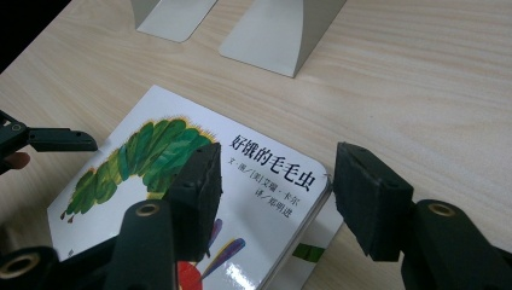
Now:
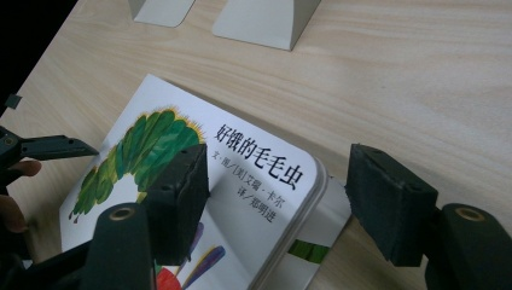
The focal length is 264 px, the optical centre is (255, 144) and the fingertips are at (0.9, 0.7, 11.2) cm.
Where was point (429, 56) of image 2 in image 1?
[406, 95]
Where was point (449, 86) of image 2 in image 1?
[422, 121]
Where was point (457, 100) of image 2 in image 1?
[427, 132]
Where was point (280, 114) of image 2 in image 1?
[283, 131]
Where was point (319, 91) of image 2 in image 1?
[318, 114]
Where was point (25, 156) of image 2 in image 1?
[29, 144]
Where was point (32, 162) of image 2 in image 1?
[22, 155]
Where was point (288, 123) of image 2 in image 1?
[290, 140]
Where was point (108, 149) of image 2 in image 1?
[109, 151]
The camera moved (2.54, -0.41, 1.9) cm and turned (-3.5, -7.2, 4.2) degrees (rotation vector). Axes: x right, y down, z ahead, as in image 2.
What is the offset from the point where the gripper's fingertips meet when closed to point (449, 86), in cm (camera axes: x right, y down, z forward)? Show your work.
In image 1: (422, 121)
Lens distortion: small
Corrected for the turn = (422, 121) rotated by (3.5, 7.2, -4.2) degrees = (472, 87)
Disparity in x = 472 - 449 = 23 px
Pixels from centre = 472 - 255 = 217 px
Depth = (focal length * move right - pixels from centre * move ahead) / disparity = (264 * 2.54 - 217 * 1.9) / 23 = (670.56 - 412.3) / 23 = 258.26 / 23 = 11.2 cm
Right of the camera = (x - centre x) * depth / focal length = (449 - 255) * 11.2 / 264 = 8.2 cm
Down from the camera = (y - centre y) * depth / focal length = (86 - 144) * 11.2 / 264 = -2.5 cm
From the fingertips = (right, down, depth) - fingertips = (8.2, -2.5, 11.2) - (0.9, 0.7, 11.2) = (7.3, -3.2, 0.0) cm
Is that point where the fingertips would close? no
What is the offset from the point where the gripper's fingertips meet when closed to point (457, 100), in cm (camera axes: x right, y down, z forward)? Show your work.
In image 1: (427, 132)
Lens distortion: small
Corrected for the turn = (427, 132) rotated by (3.5, 7.2, -4.2) degrees = (478, 99)
Disparity in x = 478 - 457 = 21 px
Pixels from centre = 478 - 255 = 223 px
Depth = (focal length * move right - pixels from centre * move ahead) / disparity = (264 * 2.54 - 223 * 1.9) / 21 = (670.56 - 423.7) / 21 = 246.86 / 21 = 11.8 cm
Right of the camera = (x - centre x) * depth / focal length = (457 - 255) * 11.8 / 264 = 9.0 cm
Down from the camera = (y - centre y) * depth / focal length = (100 - 144) * 11.8 / 264 = -2.0 cm
From the fingertips = (right, down, depth) - fingertips = (9.0, -2.0, 11.8) - (0.9, 0.7, 11.2) = (8.1, -2.7, 0.6) cm
Is that point where the fingertips would close? no
